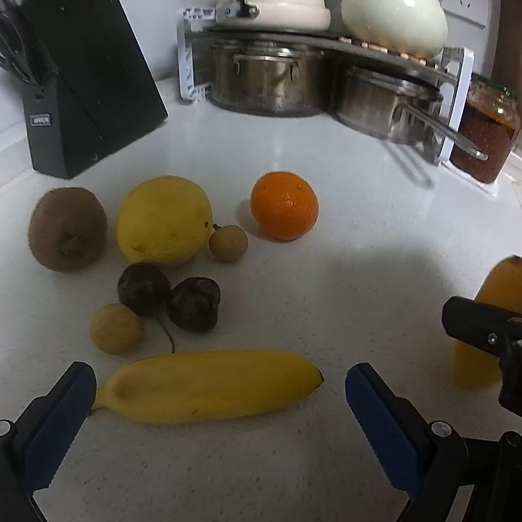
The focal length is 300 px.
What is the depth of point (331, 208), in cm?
23.2
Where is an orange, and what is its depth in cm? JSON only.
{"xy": [283, 202], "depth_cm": 18.0}
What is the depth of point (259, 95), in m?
0.361
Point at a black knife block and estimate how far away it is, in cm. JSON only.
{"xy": [96, 100], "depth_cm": 25.6}
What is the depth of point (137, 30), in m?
0.334
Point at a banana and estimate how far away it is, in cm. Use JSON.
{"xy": [192, 386], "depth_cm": 11.4}
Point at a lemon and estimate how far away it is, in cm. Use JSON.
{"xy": [165, 218], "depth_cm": 15.5}
